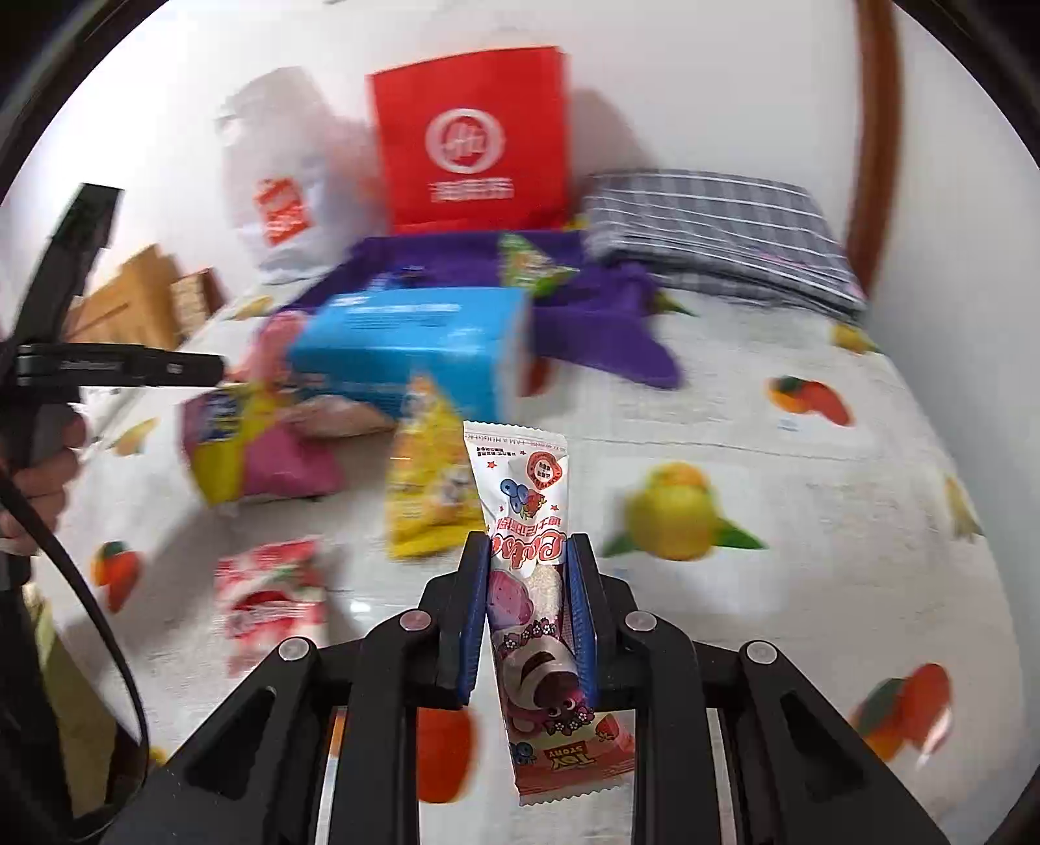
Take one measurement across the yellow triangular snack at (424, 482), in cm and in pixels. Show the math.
Actual span ≈ 7.7 cm
Edges: (407, 395), (438, 554)
Apparent span = sqrt((438 - 407)^2 + (554 - 395)^2) = 162 px
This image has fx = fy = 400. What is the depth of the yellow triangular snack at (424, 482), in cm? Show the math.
Depth = focal length * actual span / apparent span = 400 * 7.7 / 162 = 19.0 cm
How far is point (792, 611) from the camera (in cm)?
14.8
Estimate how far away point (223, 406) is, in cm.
19.0
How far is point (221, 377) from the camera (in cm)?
17.7
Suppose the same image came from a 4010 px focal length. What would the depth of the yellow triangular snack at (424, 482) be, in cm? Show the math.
Depth = focal length * actual span / apparent span = 4010 * 7.7 / 162 = 190.6 cm
